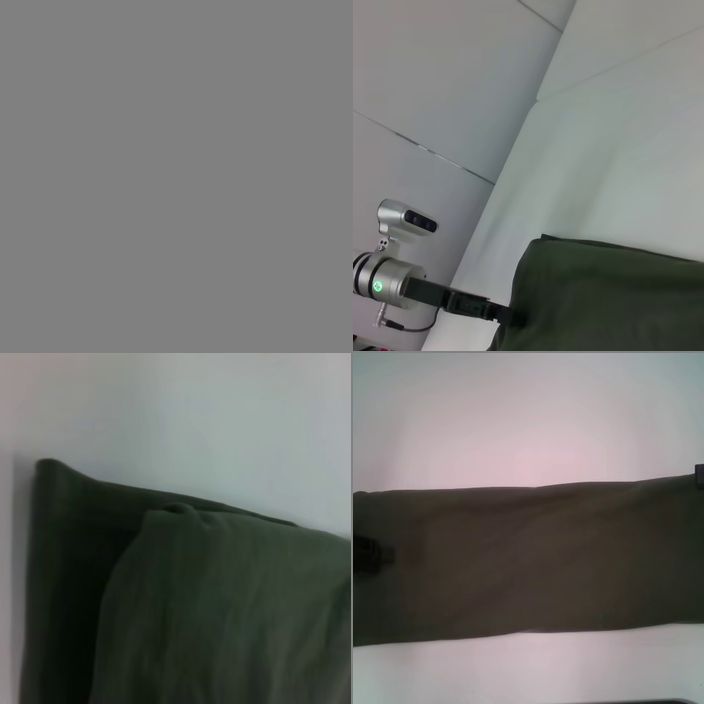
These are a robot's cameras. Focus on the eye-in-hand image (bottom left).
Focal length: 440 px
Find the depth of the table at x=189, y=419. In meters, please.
0.237 meters.
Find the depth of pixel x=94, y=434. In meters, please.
0.187 meters.
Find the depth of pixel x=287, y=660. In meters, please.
0.267 meters.
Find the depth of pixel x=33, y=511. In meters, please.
0.159 meters.
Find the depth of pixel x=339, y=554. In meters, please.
0.326 meters.
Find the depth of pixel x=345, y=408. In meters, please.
0.413 meters.
